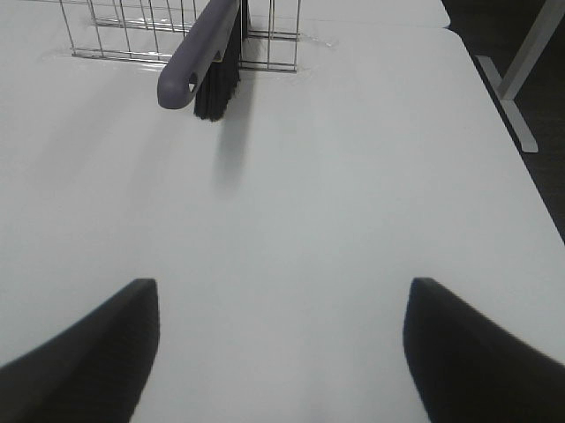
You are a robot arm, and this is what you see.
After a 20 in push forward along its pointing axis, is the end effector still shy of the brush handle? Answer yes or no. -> no
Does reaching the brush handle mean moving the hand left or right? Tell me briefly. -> Left, no doubt.
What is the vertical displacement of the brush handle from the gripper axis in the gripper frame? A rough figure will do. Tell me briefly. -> 2 in up in the tool frame.
